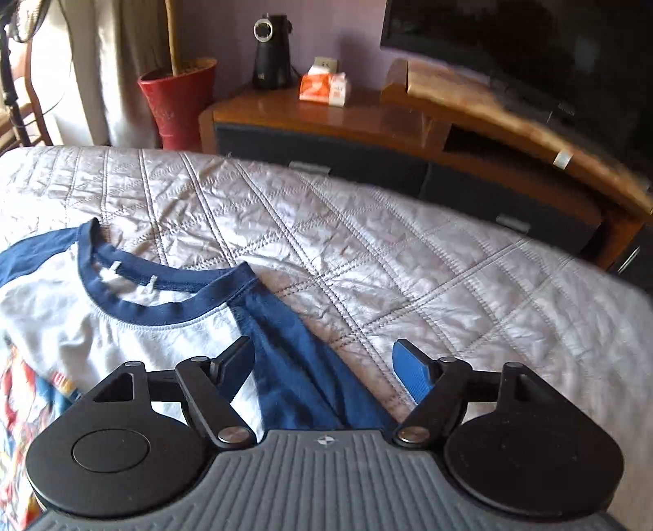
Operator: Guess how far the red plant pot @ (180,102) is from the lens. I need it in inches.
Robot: I'd say 26.1 in.
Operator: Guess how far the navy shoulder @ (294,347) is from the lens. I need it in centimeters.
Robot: 18.0 cm from the camera.
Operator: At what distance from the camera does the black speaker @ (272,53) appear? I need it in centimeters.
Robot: 68.4 cm or so.
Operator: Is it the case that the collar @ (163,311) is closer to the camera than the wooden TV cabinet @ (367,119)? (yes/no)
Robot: Yes.
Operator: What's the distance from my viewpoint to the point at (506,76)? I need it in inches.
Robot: Around 21.3 in.
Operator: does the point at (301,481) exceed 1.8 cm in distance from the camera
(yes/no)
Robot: Yes.
